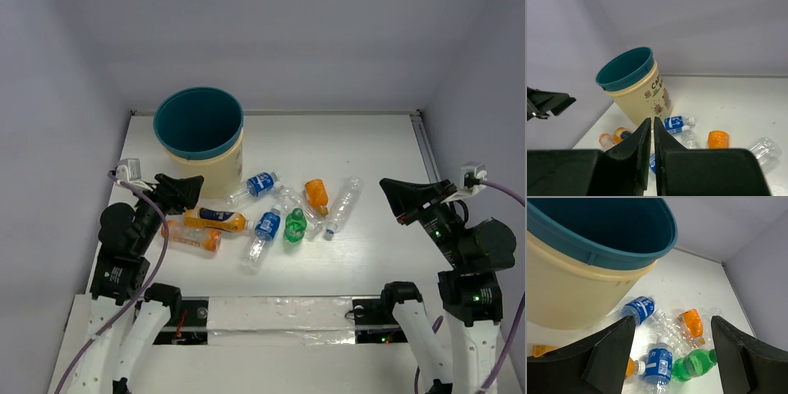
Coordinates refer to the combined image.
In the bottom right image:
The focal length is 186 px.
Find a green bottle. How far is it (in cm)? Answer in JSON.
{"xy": [693, 363], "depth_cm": 44.2}
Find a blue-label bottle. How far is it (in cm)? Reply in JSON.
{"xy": [658, 364], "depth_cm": 42.5}
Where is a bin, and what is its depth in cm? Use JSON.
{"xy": [584, 293], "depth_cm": 27.5}
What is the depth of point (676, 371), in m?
0.48
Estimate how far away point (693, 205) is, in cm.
68.9
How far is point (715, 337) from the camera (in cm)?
13.4
